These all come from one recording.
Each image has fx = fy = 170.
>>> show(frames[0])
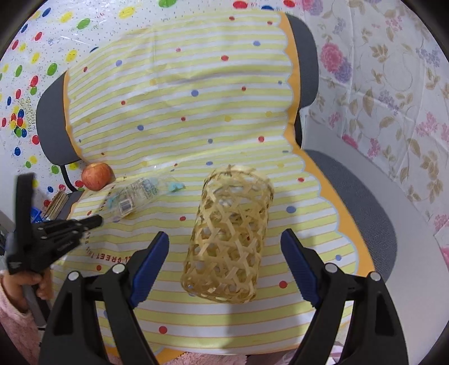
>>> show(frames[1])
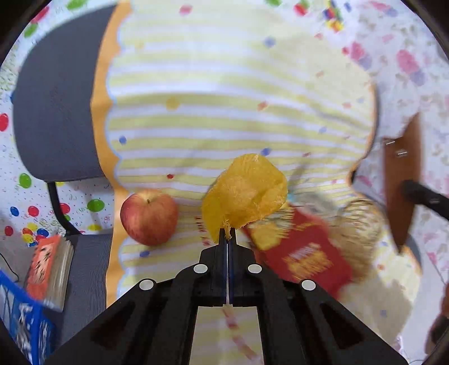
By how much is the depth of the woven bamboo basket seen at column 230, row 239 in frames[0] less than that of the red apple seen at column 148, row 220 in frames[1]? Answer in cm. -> 3.9 centimetres.
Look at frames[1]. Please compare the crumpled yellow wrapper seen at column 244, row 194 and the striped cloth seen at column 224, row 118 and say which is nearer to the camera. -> The crumpled yellow wrapper.
